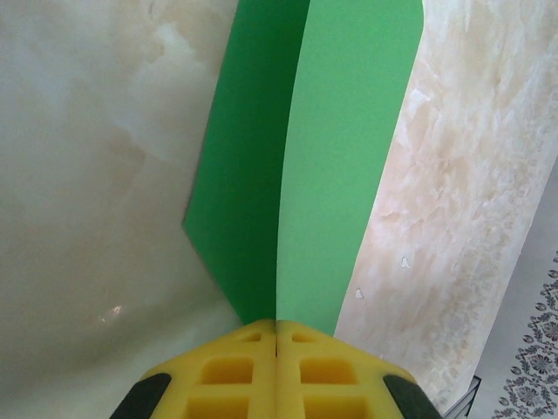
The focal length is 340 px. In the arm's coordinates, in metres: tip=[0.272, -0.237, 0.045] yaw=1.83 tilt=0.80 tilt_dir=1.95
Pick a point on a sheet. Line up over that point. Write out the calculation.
Sheet: pixel (340, 131)
Going straight down, the gripper lands at: (229, 305)
Offset right in the image: about 0.045 m
Offset up in the image: about 0.050 m
Image right, in the arm's axes = (cos(yaw), sin(yaw)) = (cos(1.83), sin(1.83)) = (-0.256, 0.967)
Image up, in the arm's axes = (-sin(yaw), cos(yaw)) = (-0.967, -0.256)
Move = offset right * image right + offset up * image up = 0.045 * (-0.256, 0.967) + 0.050 * (-0.967, -0.256) = (-0.060, 0.031) m
New position = tip + move = (0.272, -0.237) + (-0.060, 0.031) = (0.212, -0.206) m
Distance to move = sqrt((-0.060)^2 + 0.031^2) = 0.068 m
Lined up to begin with (within 0.02 m)? 0.068 >= 0.02, so no
